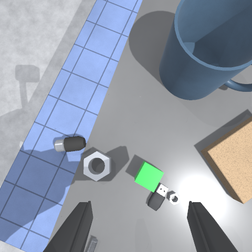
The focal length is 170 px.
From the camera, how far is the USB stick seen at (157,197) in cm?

Around 21.4 cm.

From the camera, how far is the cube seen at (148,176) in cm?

Around 20.0 cm.

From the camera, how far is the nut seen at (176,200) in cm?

Around 21.5 cm.

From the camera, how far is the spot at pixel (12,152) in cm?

Around 99.4 cm.

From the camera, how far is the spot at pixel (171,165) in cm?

Around 22.5 cm.

